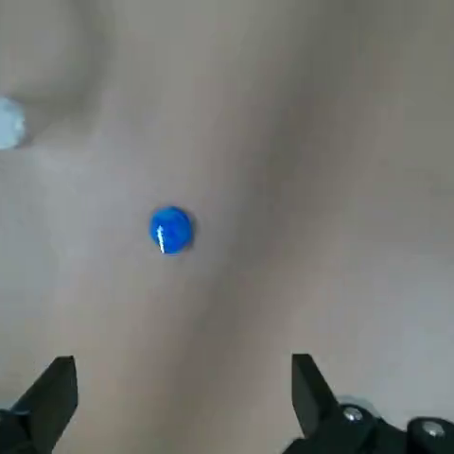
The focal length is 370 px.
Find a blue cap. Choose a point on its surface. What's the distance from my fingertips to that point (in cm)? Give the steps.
Where the fingertips would meet: pixel (187, 356), depth: about 15.6 cm
Blue cap: pixel (171, 229), depth: about 51.5 cm
Ahead = object depth - fingertip depth = 51.5 - 15.6 = 35.9 cm
Right of the fingertips: about -4.2 cm
Down from the fingertips: about -5.4 cm
Total distance = sqrt(ahead^2 + right^2 + down^2) = sqrt(35.9^2 + (-4.2)^2 + (-5.4)^2) = 36.5 cm
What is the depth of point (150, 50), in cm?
53.5
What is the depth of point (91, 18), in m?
0.57
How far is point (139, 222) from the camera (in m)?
0.56
